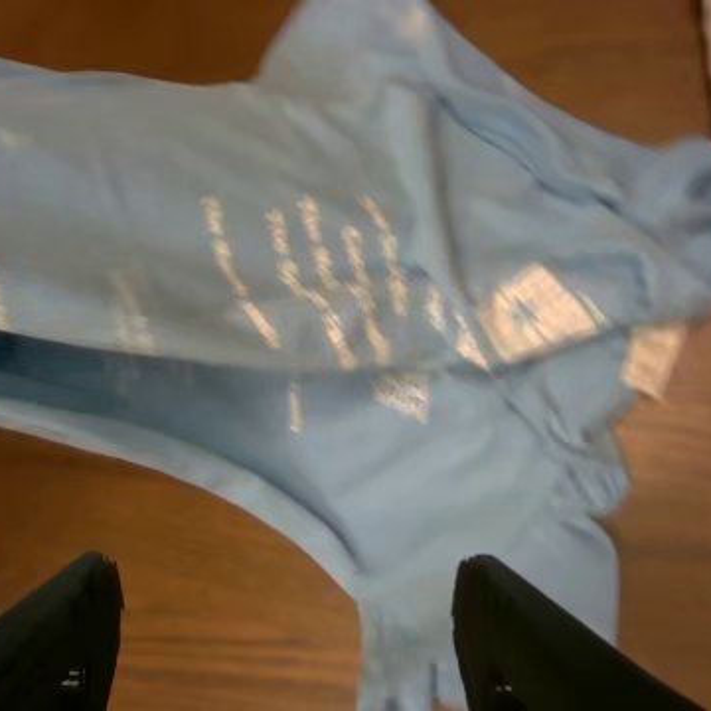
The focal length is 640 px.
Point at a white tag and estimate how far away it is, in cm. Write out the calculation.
Position in the image: (656, 344)
Endpoints: (637, 390), (662, 324)
Size in pixels = sqrt((662 - 637)^2 + (390 - 324)^2) = 71 px
Real size ≈ 3.9 cm
Distance = focal length * real size / size in pixels = 640 * 3.9 / 71 = 35.2 cm
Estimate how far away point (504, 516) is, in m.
0.364
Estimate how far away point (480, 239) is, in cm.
36.8
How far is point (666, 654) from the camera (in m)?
0.323
